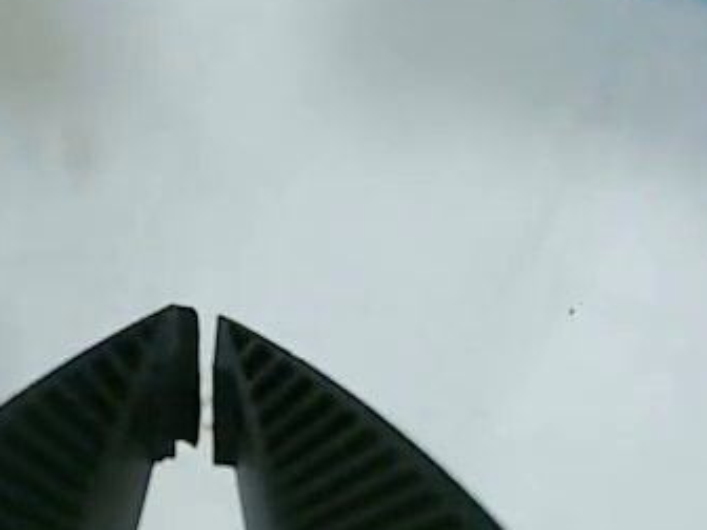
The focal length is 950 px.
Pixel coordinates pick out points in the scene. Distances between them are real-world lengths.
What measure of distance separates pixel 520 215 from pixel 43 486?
0.356 feet

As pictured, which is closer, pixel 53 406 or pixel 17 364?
pixel 53 406

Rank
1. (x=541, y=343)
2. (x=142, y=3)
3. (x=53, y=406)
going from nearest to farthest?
(x=53, y=406) < (x=142, y=3) < (x=541, y=343)

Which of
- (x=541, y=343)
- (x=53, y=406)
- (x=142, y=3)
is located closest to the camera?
(x=53, y=406)

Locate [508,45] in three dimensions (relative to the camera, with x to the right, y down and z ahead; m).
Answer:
(0.027, -0.039, 0.171)

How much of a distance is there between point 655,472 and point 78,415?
13.0 cm

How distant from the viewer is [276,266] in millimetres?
171

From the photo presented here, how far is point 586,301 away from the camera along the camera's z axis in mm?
186

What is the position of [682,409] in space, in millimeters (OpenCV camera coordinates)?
(64, 28, 196)

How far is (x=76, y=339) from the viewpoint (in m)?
0.167

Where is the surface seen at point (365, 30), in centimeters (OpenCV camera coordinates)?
(0.2, -4.1, 16.4)

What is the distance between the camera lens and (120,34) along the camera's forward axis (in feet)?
0.510

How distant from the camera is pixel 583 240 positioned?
18.3cm

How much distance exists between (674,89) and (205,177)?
87 millimetres

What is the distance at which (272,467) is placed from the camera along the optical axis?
4.08 inches

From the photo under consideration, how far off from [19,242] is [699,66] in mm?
126

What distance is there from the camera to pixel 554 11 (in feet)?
0.561

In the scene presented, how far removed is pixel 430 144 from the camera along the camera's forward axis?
17.2 cm

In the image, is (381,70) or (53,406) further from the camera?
(381,70)

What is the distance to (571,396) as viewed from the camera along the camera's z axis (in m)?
0.190

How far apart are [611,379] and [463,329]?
3.2cm

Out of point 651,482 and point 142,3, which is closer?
point 142,3
